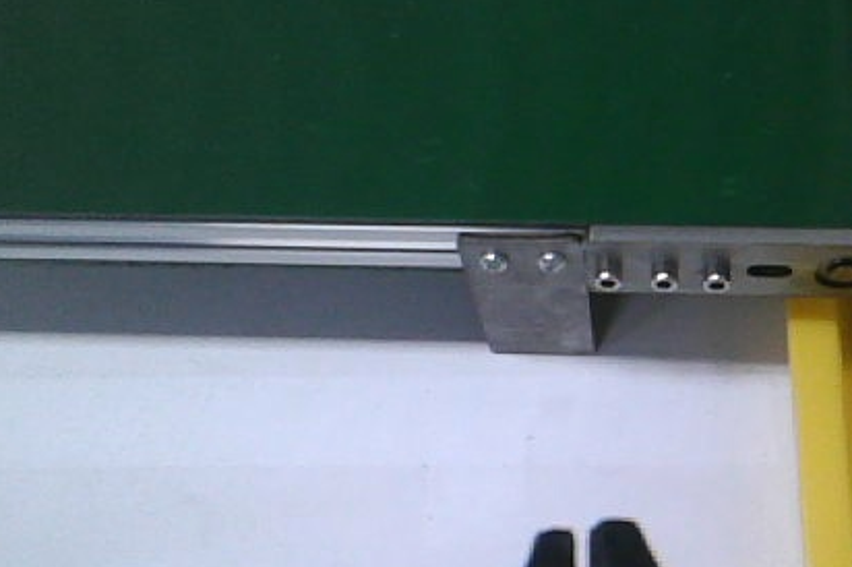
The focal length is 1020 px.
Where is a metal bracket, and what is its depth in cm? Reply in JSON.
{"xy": [528, 278], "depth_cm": 28.1}
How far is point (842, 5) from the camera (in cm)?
29.6
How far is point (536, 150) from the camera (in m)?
0.277
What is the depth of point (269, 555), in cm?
30.2
